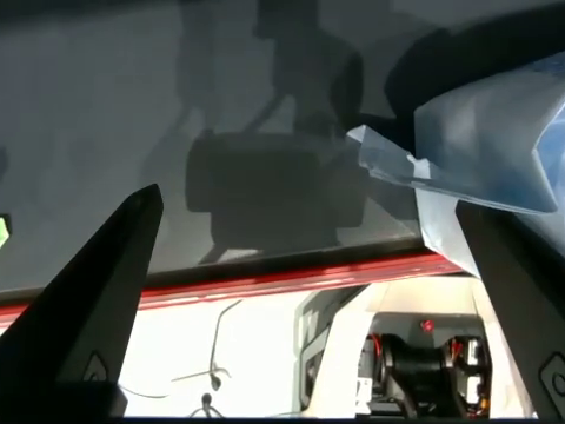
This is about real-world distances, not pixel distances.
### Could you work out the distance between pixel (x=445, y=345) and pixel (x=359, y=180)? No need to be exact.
33 inches

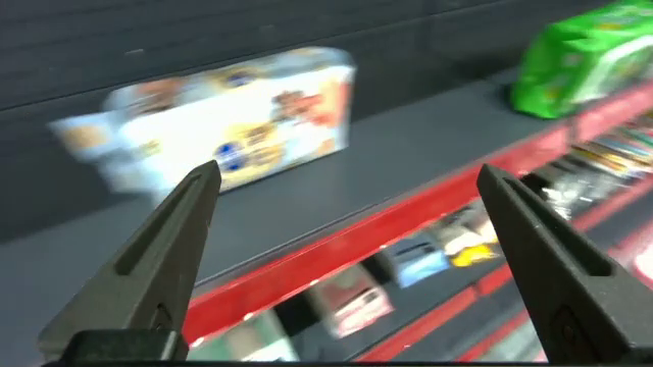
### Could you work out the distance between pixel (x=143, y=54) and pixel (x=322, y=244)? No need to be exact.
14 inches

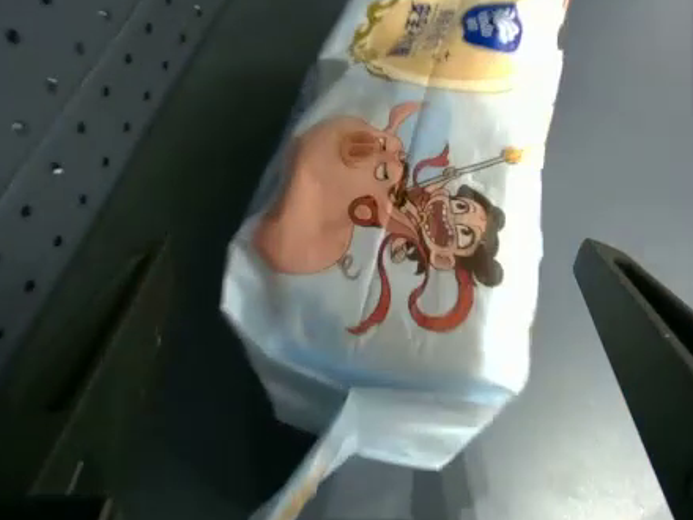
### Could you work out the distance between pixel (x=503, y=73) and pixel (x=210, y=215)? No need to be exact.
7 inches

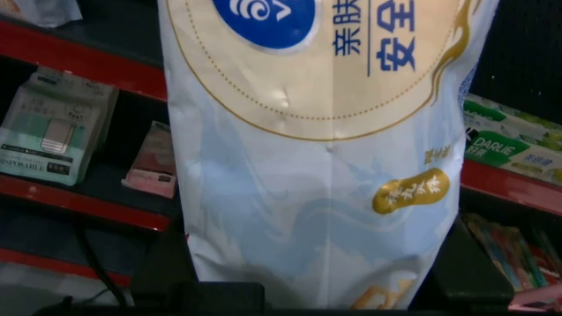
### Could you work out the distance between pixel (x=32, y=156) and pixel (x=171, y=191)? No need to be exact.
12 inches

